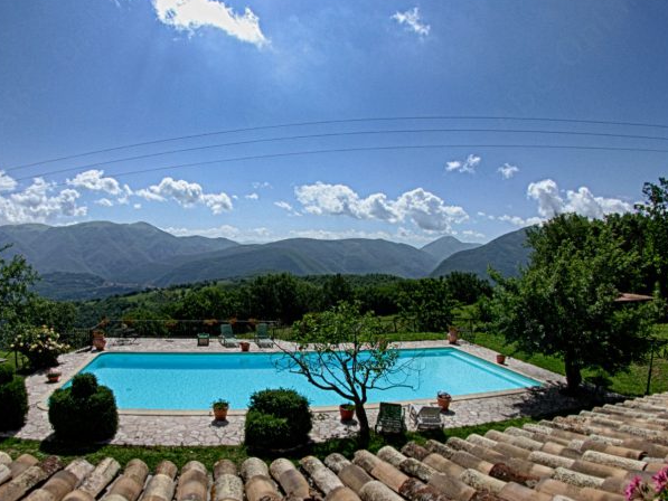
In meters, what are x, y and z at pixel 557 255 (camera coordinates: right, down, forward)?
(6.66, 0.31, 14.73)

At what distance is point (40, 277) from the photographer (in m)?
12.8

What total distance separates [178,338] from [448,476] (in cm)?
1903

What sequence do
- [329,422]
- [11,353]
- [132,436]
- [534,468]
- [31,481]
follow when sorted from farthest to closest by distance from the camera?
[11,353]
[329,422]
[132,436]
[534,468]
[31,481]

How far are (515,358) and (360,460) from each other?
644 inches

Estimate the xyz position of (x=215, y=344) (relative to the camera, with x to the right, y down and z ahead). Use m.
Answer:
(-5.69, 4.56, 20.00)

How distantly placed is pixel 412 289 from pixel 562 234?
40.3 feet

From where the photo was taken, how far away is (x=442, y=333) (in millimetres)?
24293

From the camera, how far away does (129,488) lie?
3.88 meters

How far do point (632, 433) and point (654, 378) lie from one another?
13.0 meters

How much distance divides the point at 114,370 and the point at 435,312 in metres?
16.8

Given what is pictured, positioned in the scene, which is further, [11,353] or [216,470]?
[11,353]

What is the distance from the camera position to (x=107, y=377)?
1663 cm

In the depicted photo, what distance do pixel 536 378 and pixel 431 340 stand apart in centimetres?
621

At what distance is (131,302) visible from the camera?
2441 inches

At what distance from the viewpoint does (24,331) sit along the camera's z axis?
46.8 feet

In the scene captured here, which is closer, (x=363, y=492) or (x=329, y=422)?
(x=363, y=492)

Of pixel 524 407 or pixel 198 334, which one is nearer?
pixel 524 407

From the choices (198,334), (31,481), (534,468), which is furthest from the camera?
(198,334)

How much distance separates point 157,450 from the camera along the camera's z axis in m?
9.00

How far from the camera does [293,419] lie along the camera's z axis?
9.64 metres

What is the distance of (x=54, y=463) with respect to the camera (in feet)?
13.5

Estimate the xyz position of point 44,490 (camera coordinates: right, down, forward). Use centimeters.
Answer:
(-261, 217, 348)
